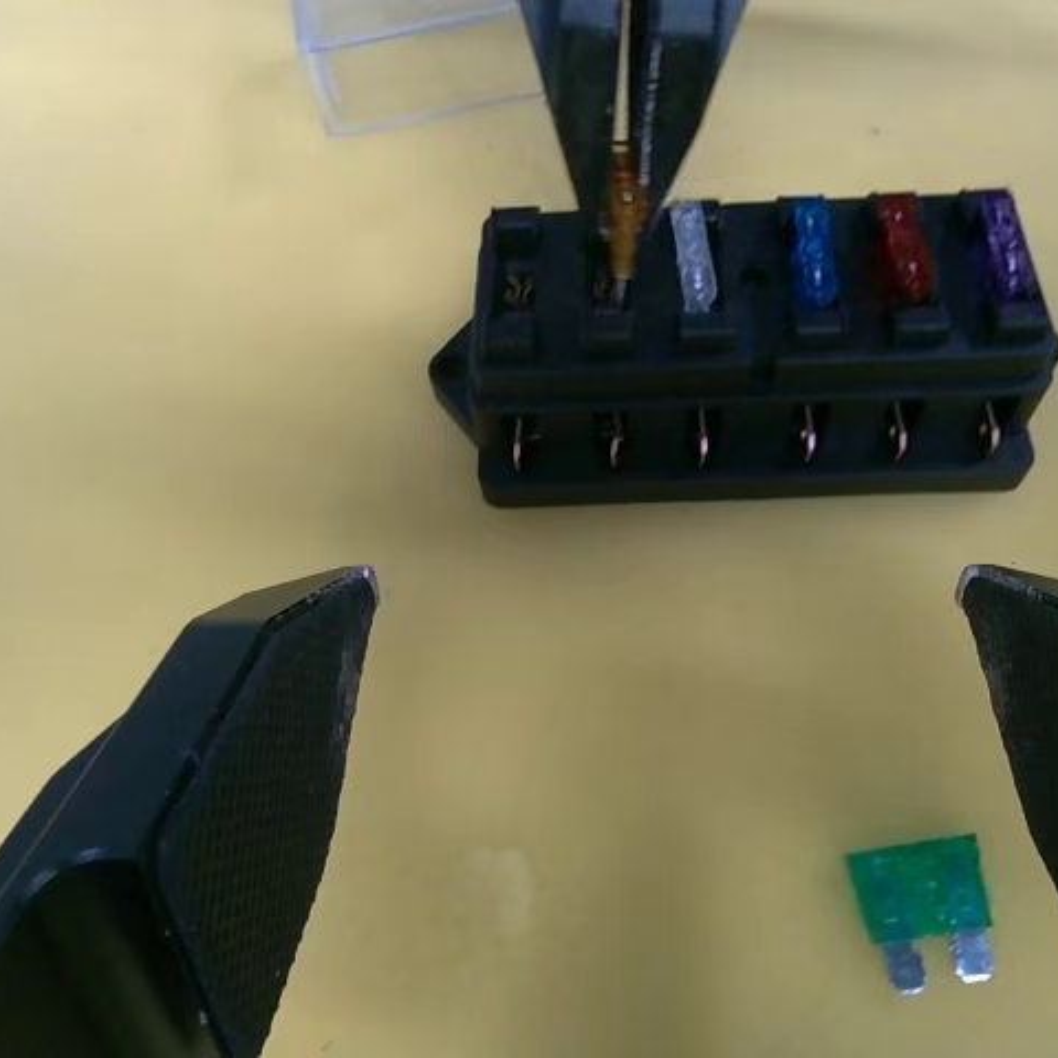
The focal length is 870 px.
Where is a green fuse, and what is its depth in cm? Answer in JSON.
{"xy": [920, 891], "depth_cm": 11.8}
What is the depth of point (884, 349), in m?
0.134
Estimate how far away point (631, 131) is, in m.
0.127
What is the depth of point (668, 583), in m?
0.152
